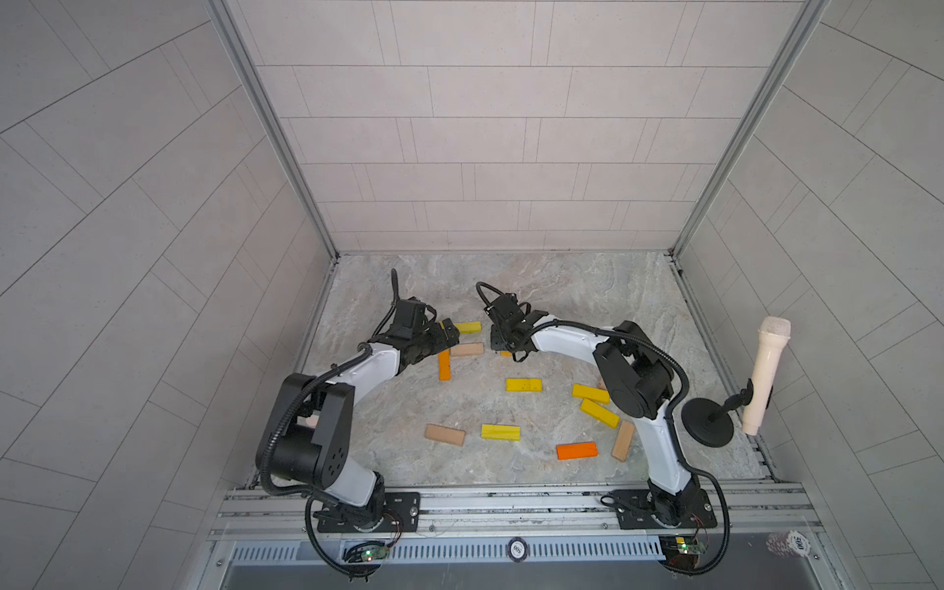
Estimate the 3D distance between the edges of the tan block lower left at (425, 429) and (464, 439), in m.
0.094
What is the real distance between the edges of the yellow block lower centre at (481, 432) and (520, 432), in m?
0.093
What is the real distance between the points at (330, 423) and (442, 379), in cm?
49.5
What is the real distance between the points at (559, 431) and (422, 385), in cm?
35.9
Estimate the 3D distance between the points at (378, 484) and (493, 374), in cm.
37.7
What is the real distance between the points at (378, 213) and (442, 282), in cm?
29.3
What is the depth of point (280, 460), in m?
0.436
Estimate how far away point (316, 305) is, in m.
1.143
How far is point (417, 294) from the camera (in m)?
1.121
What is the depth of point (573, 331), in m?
0.631
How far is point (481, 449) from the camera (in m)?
0.832
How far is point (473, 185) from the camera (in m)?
1.069
